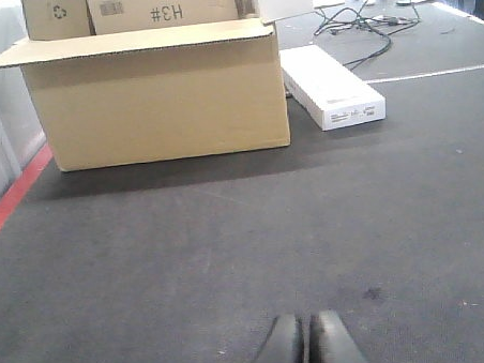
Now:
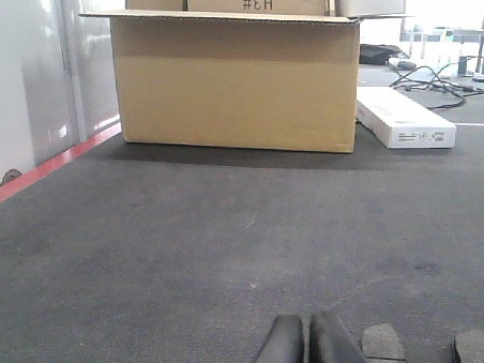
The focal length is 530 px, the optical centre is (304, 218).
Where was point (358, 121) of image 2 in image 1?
[289, 97]
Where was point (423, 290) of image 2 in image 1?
[372, 325]
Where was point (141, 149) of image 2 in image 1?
[81, 178]
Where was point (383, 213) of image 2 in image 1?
[328, 228]
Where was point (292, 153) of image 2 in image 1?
[232, 156]
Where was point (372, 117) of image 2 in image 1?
[303, 94]
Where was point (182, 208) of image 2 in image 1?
[138, 258]
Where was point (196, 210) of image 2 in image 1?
[152, 259]
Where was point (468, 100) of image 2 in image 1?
[394, 39]
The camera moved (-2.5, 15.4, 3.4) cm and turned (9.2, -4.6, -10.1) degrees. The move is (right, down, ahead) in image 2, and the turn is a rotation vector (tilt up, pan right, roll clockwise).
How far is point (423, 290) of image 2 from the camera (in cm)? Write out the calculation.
Match in image 1: (372, 325)
Lens distortion: small
Corrected for the turn = (372, 325) rotated by (-9.2, 4.6, 10.1) degrees = (391, 434)
Parallax in y = 434 - 290 = 144 px
Pixels from centre = 434 - 218 = 216 px
Depth = (focal length * move down - pixels from centre * move ahead) / parallax = (530 * 15.4 - 216 * 3.4) / 144 = (8162 - 734.4) / 144 = 7427.6 / 144 = 51.6 cm
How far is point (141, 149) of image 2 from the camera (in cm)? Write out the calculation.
Match in image 1: (81, 178)
Lens distortion: small
Corrected for the turn = (81, 178) rotated by (-9.2, 4.6, 10.1) degrees = (133, 229)
Parallax in y = 229 - 149 = 80 px
Pixels from centre = 229 - 218 = 11 px
Depth = (focal length * move down - pixels from centre * move ahead) / parallax = (530 * 15.4 - 11 * 3.4) / 80 = (8162 - 37.4) / 80 = 8124.6 / 80 = 101.6 cm
